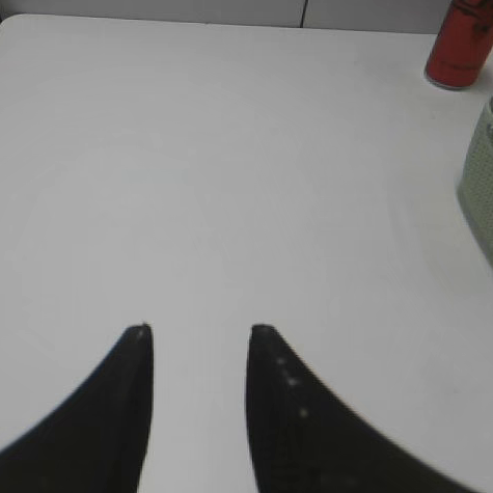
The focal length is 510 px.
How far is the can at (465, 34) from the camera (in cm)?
53.8
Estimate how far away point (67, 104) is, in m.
0.575
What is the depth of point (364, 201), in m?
0.467
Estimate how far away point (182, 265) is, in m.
0.424
